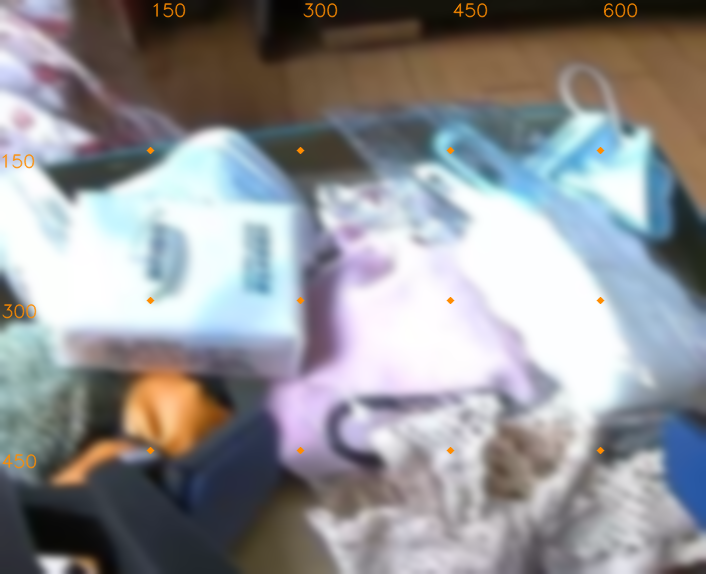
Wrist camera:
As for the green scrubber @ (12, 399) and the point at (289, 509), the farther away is the point at (289, 509).
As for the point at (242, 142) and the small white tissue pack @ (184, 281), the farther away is the point at (242, 142).
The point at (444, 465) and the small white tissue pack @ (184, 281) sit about 88 millimeters from each other.
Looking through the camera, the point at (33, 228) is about 245 millimeters away.
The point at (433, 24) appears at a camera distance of 1125 millimeters.
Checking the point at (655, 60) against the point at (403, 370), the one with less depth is the point at (403, 370).
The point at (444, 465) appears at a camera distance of 173 millimeters.
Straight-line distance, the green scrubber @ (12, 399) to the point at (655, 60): 1081 millimeters.
